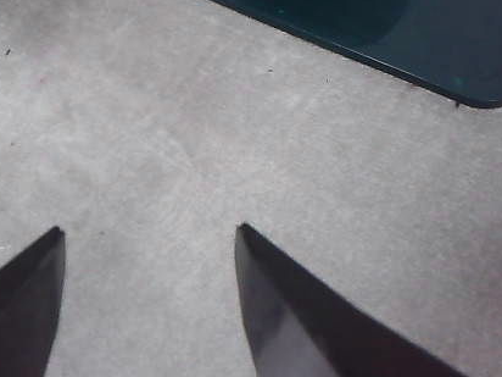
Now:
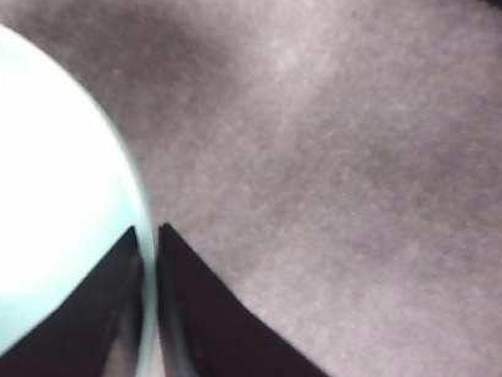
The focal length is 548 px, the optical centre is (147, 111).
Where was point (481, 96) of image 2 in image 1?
[390, 117]
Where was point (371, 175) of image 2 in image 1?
[335, 154]
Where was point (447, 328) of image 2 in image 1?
[377, 230]
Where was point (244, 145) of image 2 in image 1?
[271, 140]
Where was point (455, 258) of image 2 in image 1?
[380, 194]
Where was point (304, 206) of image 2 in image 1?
[301, 169]
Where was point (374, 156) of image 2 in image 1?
[337, 145]
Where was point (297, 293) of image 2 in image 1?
[297, 213]
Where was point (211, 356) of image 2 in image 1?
on the gripper
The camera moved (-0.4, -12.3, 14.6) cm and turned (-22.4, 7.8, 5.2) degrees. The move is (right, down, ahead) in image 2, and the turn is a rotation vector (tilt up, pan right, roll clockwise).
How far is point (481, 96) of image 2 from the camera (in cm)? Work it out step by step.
Match in image 1: (390, 117)
Lens distortion: small
Without the rotation = (390, 117) rotated by (22.4, -7.8, -5.2) degrees = (310, -123)
Disparity in y = -123 - 96 = -219 px
Pixels from centre = -123 - 111 = -234 px
Depth = (focal length · move down - pixels from centre · move ahead) / disparity = (548 · (-12.3) - (-234) · 14.6) / (-219) = (-6740.4 - (-3416.4)) / (-219) = -3324 / (-219) = 15.2 cm
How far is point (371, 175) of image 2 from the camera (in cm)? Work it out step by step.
Match in image 1: (335, 154)
Lens distortion: small
Without the rotation = (335, 154) rotated by (22.4, -7.8, -5.2) degrees = (255, -78)
Disparity in y = -78 - 175 = -253 px
Pixels from centre = -78 - 111 = -189 px
Depth = (focal length · move down - pixels from centre · move ahead) / disparity = (548 · (-12.3) - (-189) · 14.6) / (-253) = (-6740.4 - (-2759.4)) / (-253) = -3981 / (-253) = 15.7 cm
